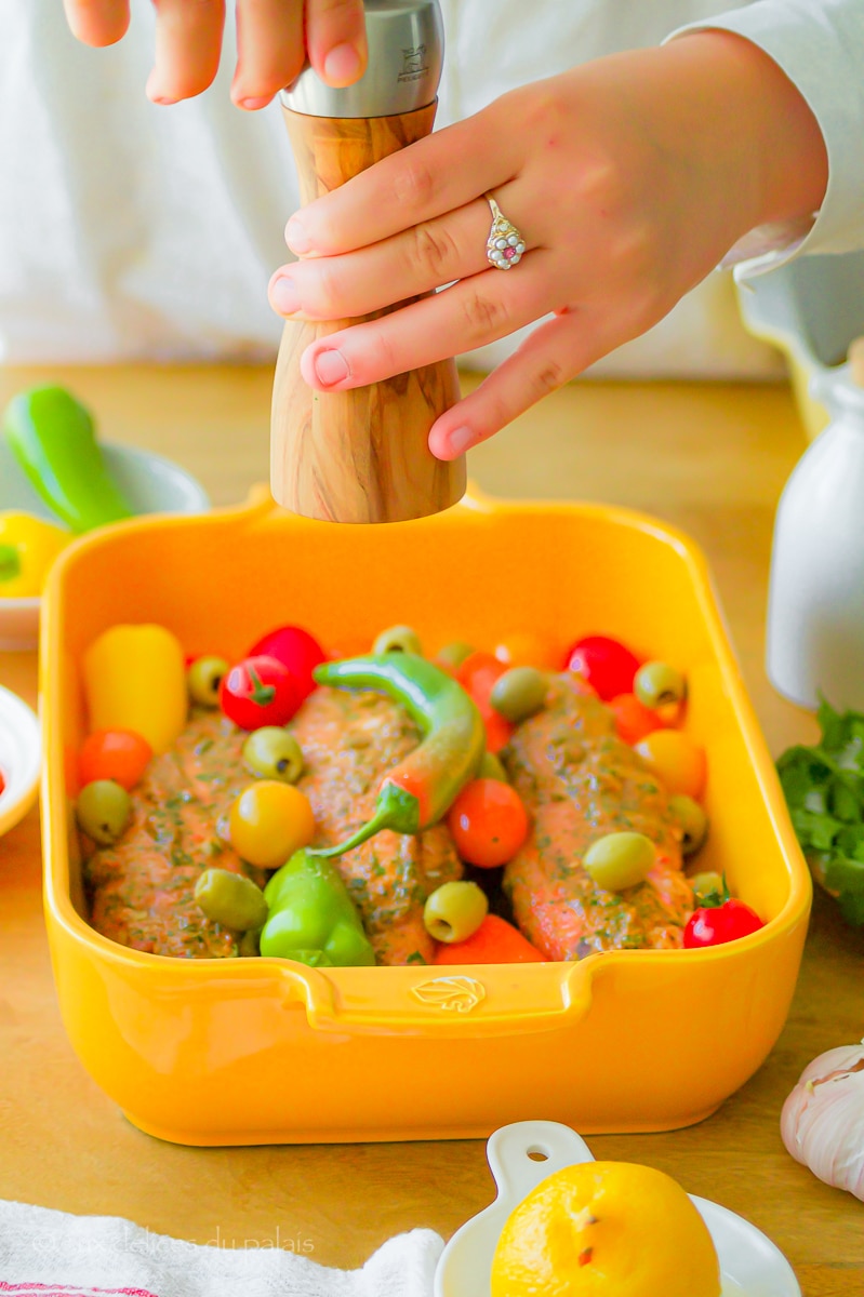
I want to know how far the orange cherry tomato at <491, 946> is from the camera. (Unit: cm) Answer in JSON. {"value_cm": 67.9}
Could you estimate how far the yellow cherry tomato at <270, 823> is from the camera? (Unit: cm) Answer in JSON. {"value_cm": 69.3}
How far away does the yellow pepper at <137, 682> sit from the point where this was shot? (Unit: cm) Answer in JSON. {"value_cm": 77.5}
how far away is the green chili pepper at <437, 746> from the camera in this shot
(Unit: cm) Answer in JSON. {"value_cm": 70.8}
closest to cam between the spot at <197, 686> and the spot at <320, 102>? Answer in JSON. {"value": "spot at <320, 102>"}
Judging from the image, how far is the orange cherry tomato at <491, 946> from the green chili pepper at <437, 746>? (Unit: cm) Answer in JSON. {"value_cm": 7.2}
